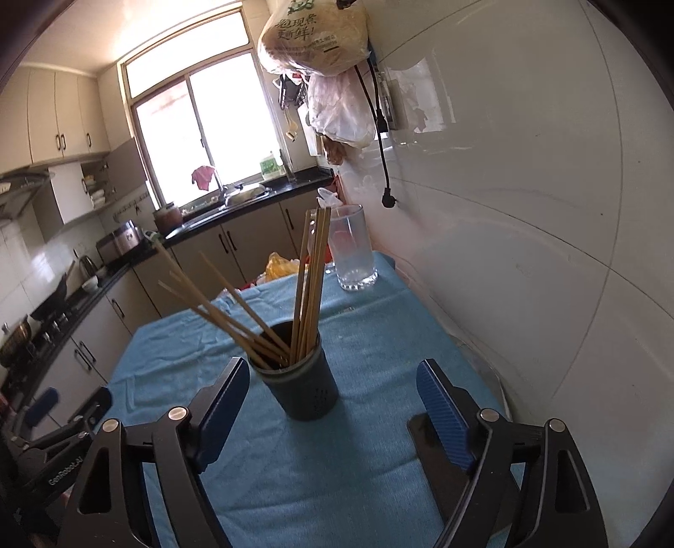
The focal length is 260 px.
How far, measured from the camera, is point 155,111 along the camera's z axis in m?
1.368

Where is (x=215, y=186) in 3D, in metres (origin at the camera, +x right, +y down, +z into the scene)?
(-0.911, -0.823, 1.761)

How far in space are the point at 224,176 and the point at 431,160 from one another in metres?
1.850

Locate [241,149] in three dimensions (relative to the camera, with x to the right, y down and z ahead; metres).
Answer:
(-0.705, -1.115, 1.713)

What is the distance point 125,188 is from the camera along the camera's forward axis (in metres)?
1.511

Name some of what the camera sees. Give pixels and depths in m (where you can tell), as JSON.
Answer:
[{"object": "white wall", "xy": [527, 211], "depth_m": 0.244}, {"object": "clear glass", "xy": [352, 253]}, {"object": "dark holder", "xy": [303, 388], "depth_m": 0.254}]

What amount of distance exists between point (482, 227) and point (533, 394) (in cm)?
28.9

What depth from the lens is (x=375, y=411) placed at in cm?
27.8

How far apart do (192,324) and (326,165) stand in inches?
51.96

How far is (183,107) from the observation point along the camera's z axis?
4.692 feet

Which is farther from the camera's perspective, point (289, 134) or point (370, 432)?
point (289, 134)

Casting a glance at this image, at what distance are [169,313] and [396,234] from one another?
1605 mm

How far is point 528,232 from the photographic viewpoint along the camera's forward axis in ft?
0.838

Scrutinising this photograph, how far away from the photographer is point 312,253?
25.8 cm

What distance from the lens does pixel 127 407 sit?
346 mm

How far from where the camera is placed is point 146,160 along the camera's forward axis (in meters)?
1.536

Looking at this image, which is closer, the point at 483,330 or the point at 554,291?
the point at 554,291
